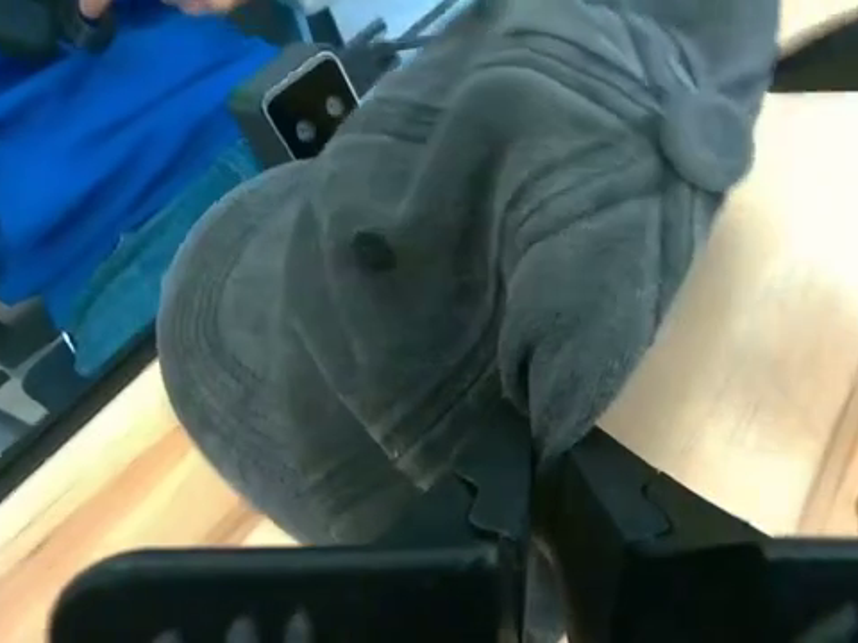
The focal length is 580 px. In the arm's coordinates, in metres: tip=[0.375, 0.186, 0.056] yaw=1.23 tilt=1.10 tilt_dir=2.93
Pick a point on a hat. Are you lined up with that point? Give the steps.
Hat: pixel (438, 268)
Going straight down, the gripper lands at: (539, 419)
Gap right in the picture ≈ -0.013 m
Gap up in the picture ≈ 0.019 m
Picture right, in the arm's axes = (cos(yaw), sin(yaw)) = (cos(1.23), sin(1.23)) = (0.334, 0.942)
Picture up, in the arm's axes = (-sin(yaw), cos(yaw)) = (-0.942, 0.334)
Move = gap right · picture right + gap up · picture up = -0.013 · (0.334, 0.942) + 0.019 · (-0.942, 0.334) = (-0.022, -0.006) m
New position = tip + move = (0.375, 0.186) + (-0.022, -0.006) = (0.353, 0.180) m
Length of the move = √((-0.022)² + (-0.006)²) = 0.023 m
Lined up (within 0.02 m)? 0.023 ≥ 0.02, so no
